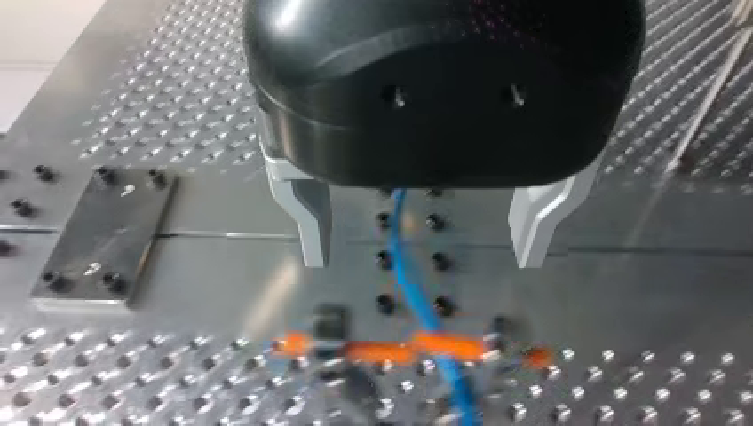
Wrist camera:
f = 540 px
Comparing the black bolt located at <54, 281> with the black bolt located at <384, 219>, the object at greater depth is the black bolt located at <384, 219>.
